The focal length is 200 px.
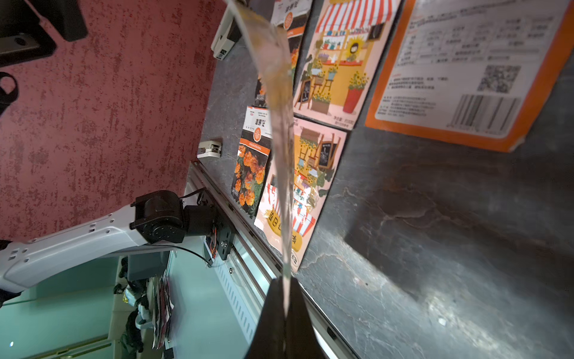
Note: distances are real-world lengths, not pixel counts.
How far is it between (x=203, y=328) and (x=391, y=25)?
1.988ft

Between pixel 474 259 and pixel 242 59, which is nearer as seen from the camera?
pixel 474 259

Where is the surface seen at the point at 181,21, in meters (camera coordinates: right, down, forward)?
(-0.289, -0.412, 0.574)

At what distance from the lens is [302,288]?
254 mm

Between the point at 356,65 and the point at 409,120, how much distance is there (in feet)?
0.28

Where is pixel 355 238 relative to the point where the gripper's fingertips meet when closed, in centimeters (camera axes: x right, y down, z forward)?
(7.3, 0.8, 10.8)

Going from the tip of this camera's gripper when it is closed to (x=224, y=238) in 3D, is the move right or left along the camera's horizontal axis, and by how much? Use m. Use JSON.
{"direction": "left", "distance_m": 0.120}

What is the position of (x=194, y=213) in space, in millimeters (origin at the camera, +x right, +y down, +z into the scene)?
(-187, 75, 427)

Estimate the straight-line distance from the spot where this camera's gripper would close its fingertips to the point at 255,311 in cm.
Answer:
26.9

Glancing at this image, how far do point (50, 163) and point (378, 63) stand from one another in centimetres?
75.8

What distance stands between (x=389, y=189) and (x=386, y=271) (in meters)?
0.07

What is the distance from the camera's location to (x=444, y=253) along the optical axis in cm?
14.8

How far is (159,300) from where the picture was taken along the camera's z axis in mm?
691

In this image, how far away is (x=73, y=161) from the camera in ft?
1.75

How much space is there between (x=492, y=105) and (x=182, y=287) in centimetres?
75.1

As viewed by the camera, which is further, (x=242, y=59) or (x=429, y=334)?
(x=242, y=59)

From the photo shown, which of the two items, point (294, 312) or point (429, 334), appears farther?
point (429, 334)

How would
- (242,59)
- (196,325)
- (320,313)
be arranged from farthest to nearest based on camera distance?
(196,325)
(242,59)
(320,313)

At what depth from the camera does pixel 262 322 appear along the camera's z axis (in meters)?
0.07

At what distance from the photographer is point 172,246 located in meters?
0.41

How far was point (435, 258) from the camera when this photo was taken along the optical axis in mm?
152

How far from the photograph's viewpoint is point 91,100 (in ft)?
1.70

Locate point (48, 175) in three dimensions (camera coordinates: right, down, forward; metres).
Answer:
(-0.604, 0.001, 0.516)

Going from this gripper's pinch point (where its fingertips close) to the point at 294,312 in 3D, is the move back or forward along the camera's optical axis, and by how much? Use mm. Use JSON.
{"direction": "back", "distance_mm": 23}

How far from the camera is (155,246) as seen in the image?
0.40m

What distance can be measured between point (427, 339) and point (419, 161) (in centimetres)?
12.7

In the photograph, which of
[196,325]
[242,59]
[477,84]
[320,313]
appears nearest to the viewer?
[477,84]
